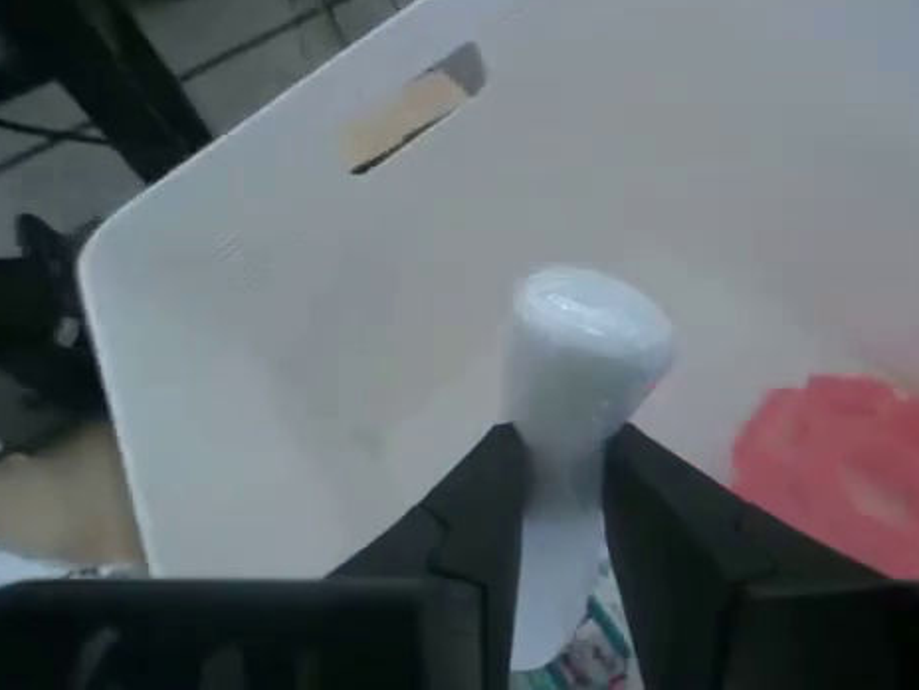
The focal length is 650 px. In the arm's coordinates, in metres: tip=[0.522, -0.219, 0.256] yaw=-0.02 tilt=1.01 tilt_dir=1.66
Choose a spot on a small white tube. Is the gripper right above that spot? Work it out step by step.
Small white tube: pixel (577, 363)
Where the gripper would land: (561, 447)
Error right in the image ≈ 0.004 m
Error up in the image ≈ 0.009 m
Image right, in the arm's axes = (cos(yaw), sin(yaw)) = (cos(-0.02), sin(-0.02)) = (1.000, -0.020)
Image up, in the arm's axes = (-sin(yaw), cos(yaw)) = (0.020, 1.000)
Move = error right × image right + error up × image up = 0.004 × (1.000, -0.020) + 0.009 × (0.020, 1.000) = (0.004, 0.009) m
New position = tip + move = (0.522, -0.219) + (0.004, 0.009) = (0.526, -0.210) m
Distance to move = √(0.004² + 0.009²) = 0.010 m
Lined up (within 0.02 m)? 0.010 < 0.02, so yes
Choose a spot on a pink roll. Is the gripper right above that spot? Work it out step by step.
Pink roll: pixel (882, 472)
Where the gripper would land: (561, 447)
Error right in the image ≈ 0.128 m
Error up in the image ≈ 0.074 m, ignoring height (the point only appears below the landing spot because of the viewpoint)
Image right, in the arm's axes = (cos(yaw), sin(yaw)) = (cos(-0.02), sin(-0.02)) = (1.000, -0.020)
Image up, in the arm's axes = (-sin(yaw), cos(yaw)) = (0.020, 1.000)
Move = error right × image right + error up × image up = 0.128 × (1.000, -0.020) + 0.074 × (0.020, 1.000) = (0.129, 0.071) m
New position = tip + move = (0.522, -0.219) + (0.129, 0.071) = (0.651, -0.148) m
Distance to move = √(0.129² + 0.071²) = 0.147 m
Lined up (within 0.02 m)? 0.147 ≥ 0.02, so no
